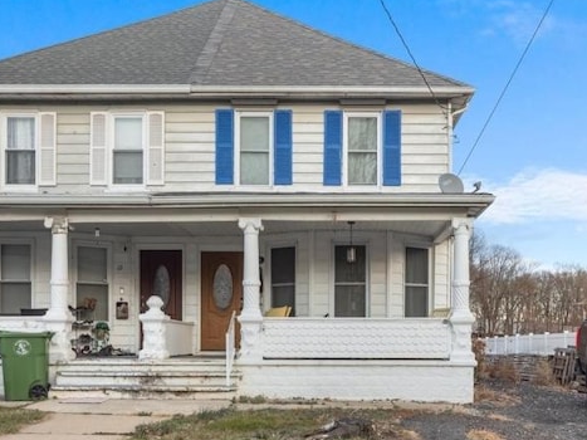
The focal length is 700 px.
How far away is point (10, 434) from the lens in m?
8.03

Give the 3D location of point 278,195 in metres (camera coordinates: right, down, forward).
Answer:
(-0.24, -0.40, 11.30)

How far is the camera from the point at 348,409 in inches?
385

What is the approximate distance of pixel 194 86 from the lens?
43.5ft

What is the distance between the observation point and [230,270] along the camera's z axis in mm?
13914

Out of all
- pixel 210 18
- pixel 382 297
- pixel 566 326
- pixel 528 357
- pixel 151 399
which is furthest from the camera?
pixel 566 326

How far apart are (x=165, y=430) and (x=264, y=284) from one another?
5908 mm

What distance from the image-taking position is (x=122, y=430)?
819 cm

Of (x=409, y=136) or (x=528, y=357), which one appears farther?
(x=528, y=357)

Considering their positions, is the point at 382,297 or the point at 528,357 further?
the point at 528,357

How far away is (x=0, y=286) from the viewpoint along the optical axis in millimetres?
13563

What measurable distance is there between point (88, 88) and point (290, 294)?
17.8 feet

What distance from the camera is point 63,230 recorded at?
1184 centimetres

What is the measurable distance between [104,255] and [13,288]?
5.82 feet

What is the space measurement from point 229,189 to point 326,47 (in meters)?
4.12

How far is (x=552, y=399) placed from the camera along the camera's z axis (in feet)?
39.4

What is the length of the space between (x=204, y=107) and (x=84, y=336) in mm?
4869

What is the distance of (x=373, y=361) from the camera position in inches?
435

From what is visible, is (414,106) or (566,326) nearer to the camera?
(414,106)

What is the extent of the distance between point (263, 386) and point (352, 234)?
11.6 ft

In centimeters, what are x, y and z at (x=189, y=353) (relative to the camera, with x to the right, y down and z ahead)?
(-198, 254, 1338)

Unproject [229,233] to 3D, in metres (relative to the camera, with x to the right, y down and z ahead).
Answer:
(-1.24, 0.26, 13.68)

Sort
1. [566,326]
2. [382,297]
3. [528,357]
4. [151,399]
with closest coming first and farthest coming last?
[151,399]
[382,297]
[528,357]
[566,326]
